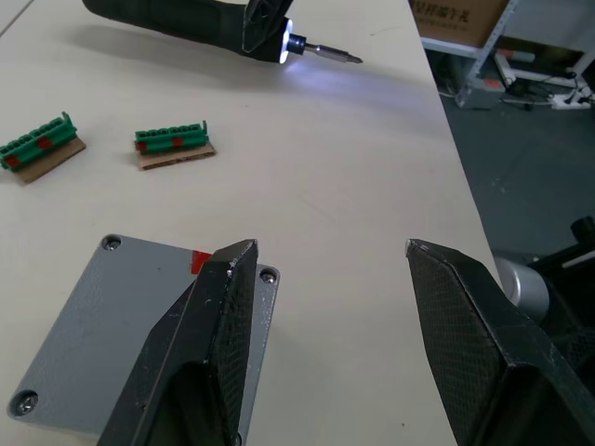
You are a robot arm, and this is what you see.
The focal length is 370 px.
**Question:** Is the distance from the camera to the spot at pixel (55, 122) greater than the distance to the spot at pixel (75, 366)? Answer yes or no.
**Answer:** Yes.

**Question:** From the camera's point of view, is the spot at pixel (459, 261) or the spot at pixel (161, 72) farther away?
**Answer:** Of the spot at pixel (161, 72) and the spot at pixel (459, 261), the one sitting further away is the spot at pixel (161, 72).

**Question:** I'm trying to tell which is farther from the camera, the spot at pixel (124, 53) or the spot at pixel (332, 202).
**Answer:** In this photo, of the spot at pixel (124, 53) and the spot at pixel (332, 202), the more distant one is the spot at pixel (124, 53).

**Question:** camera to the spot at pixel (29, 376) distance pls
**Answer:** Relative to the camera, the spot at pixel (29, 376) sits at a depth of 117mm.

